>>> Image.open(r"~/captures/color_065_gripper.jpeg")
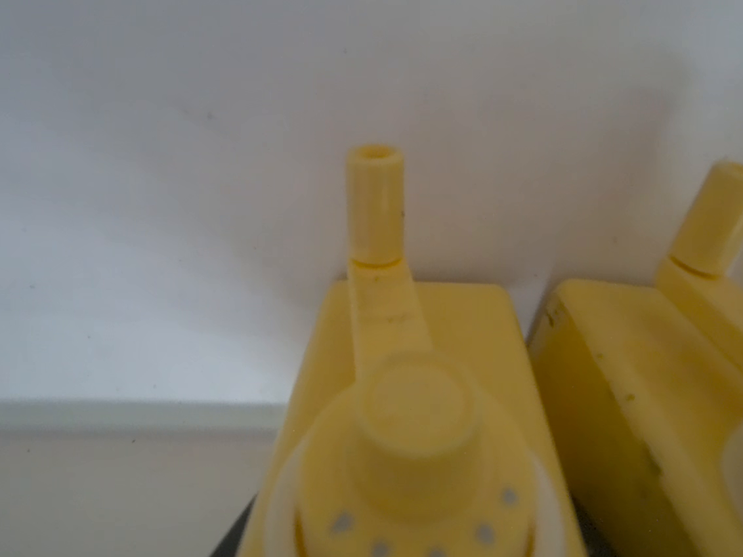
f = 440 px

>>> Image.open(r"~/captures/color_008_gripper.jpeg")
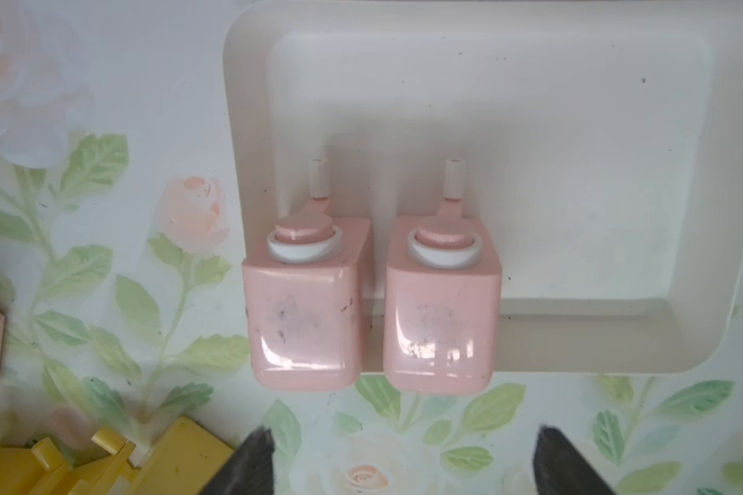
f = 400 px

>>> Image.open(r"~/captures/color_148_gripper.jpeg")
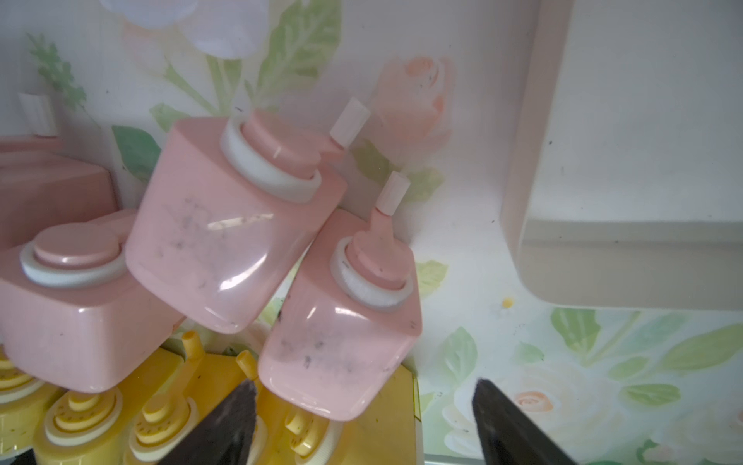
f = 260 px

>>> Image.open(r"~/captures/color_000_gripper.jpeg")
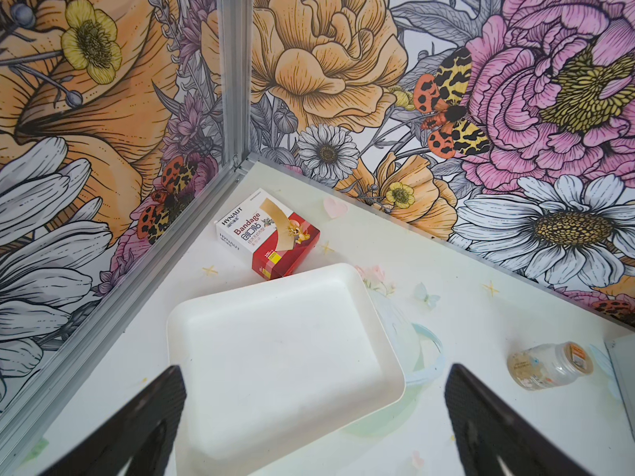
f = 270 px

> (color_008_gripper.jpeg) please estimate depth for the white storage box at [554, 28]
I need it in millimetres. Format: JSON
{"estimate_mm": 219}
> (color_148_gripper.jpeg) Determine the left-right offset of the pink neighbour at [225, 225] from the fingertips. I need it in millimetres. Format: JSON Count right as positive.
{"right_mm": -45}
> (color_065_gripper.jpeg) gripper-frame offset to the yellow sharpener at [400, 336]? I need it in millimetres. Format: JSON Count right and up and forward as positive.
{"right_mm": -3, "up_mm": 40, "forward_mm": -2}
